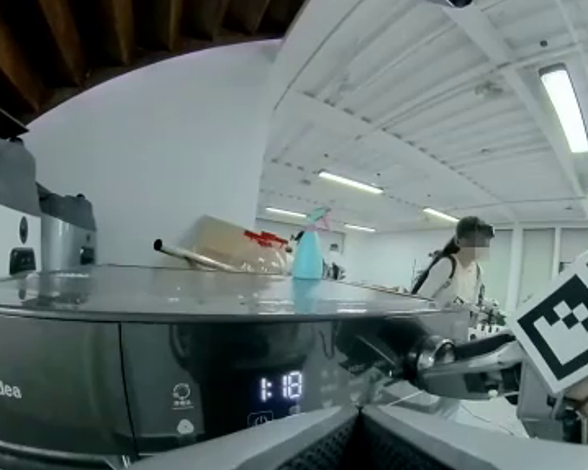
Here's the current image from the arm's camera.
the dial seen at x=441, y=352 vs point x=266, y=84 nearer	The dial seen at x=441, y=352.
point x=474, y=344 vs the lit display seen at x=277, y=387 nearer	The lit display seen at x=277, y=387.
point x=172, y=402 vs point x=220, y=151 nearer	Point x=172, y=402.
